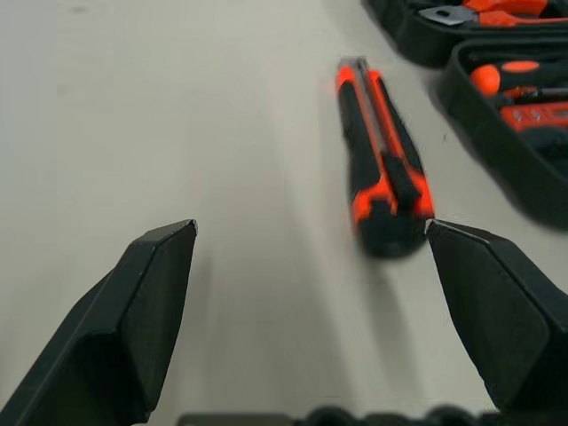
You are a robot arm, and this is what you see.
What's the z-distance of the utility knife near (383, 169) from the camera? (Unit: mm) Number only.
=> 153
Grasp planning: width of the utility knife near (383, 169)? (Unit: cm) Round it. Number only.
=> 3
